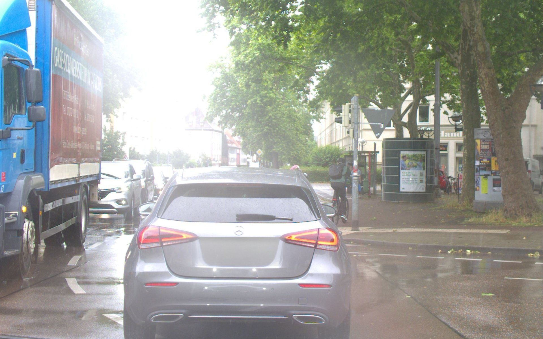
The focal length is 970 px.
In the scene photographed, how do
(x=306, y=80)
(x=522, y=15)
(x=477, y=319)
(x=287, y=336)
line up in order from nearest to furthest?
(x=287, y=336) → (x=477, y=319) → (x=522, y=15) → (x=306, y=80)

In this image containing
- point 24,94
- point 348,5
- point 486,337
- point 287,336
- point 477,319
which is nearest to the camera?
point 287,336

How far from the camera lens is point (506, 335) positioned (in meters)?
8.78

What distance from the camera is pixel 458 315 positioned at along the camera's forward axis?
32.4 feet

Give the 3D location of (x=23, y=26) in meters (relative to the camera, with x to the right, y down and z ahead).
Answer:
(-3.17, -1.79, 12.51)

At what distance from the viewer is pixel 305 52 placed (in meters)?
48.8

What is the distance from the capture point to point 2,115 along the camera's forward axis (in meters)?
10.9

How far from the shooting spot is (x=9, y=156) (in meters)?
11.0

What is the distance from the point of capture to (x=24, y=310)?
9656 mm

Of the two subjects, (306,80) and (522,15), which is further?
(306,80)

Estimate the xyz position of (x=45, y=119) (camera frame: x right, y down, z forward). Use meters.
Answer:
(-2.58, -0.54, 11.13)

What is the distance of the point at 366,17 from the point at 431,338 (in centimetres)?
3359

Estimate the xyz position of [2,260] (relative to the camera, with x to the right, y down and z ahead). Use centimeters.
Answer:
(-300, 105, 1089)

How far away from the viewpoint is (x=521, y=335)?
8640mm

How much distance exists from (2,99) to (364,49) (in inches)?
1297

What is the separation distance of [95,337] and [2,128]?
15.8 ft

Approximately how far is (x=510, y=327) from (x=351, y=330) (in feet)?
8.91

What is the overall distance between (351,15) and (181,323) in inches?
1451

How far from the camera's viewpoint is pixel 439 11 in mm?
33561

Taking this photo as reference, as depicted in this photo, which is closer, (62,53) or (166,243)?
(166,243)

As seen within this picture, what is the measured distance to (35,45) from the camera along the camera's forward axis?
1300cm

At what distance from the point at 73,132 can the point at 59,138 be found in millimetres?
1116

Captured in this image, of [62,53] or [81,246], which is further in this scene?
[62,53]
